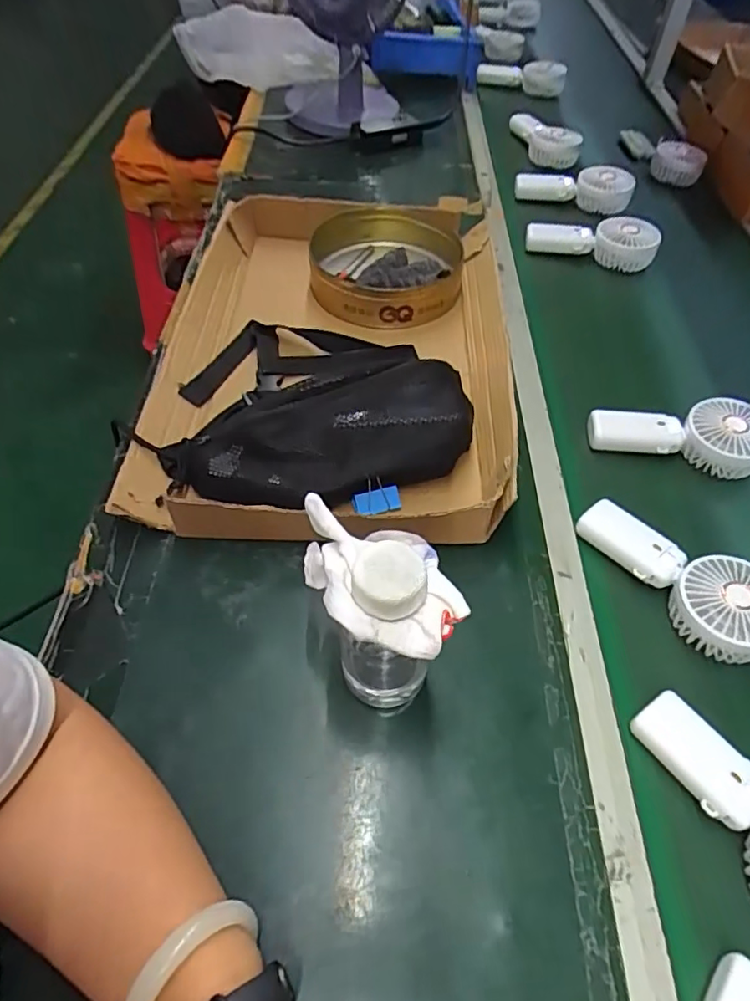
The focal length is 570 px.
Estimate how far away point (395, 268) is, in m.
0.691
